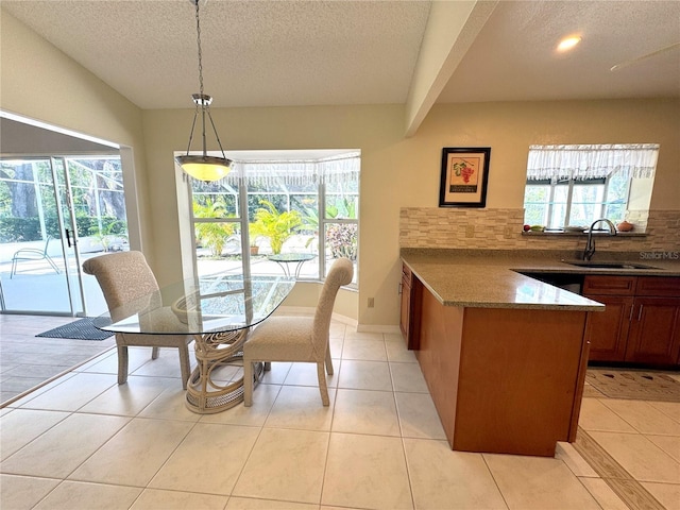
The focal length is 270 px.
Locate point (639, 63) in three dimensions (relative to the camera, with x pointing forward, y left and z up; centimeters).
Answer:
(198, -217, 139)

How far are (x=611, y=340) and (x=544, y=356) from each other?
4.97 feet

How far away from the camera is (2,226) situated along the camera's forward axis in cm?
314

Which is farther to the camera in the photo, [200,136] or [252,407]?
[200,136]

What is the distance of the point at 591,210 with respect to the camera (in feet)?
9.84

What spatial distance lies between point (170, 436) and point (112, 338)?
1787mm

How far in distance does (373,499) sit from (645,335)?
256 cm

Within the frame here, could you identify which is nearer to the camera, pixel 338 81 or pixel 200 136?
pixel 338 81

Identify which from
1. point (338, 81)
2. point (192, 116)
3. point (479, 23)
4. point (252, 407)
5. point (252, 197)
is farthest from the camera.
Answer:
point (252, 197)

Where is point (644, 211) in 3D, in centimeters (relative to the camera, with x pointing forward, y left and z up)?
(261, -292, 41)

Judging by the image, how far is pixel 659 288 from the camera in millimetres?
2133

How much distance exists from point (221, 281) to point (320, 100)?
78.0 inches

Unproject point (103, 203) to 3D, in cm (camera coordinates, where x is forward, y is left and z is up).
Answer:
(329, 286, 62)

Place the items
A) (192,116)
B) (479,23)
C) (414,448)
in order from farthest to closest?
(192,116), (414,448), (479,23)

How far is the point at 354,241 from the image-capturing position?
11.0 ft

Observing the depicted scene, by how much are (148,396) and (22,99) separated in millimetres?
2207

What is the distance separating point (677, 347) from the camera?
2186mm

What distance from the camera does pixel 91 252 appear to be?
3355 mm

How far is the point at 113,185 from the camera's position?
3.21 m

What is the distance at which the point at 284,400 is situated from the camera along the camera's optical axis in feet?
6.18

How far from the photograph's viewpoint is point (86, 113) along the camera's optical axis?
232cm

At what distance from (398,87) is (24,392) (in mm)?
3724

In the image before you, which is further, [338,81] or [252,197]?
[252,197]
